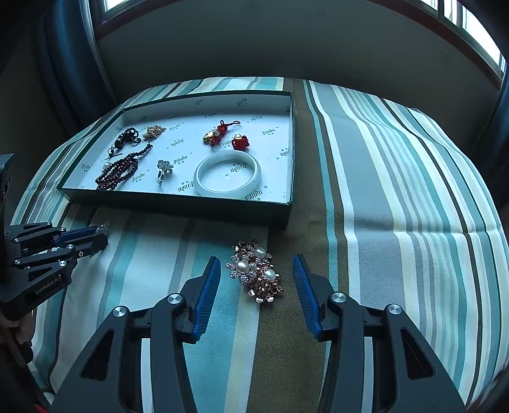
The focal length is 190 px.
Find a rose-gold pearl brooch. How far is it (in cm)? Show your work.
Location: (250, 266)
Endpoints: (232, 247), (278, 293)
Span in the image = √((278 − 232)² + (293 − 247)²) = 65 px
True span ≈ 4.9 cm
Depth = focal length × true span ÷ span in the image = 190 × 4.9 ÷ 65 = 14.3 cm
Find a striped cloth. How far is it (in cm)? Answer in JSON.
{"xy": [394, 215], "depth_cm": 16.3}
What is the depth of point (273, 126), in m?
0.250
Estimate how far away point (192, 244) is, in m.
0.160
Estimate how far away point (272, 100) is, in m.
0.260
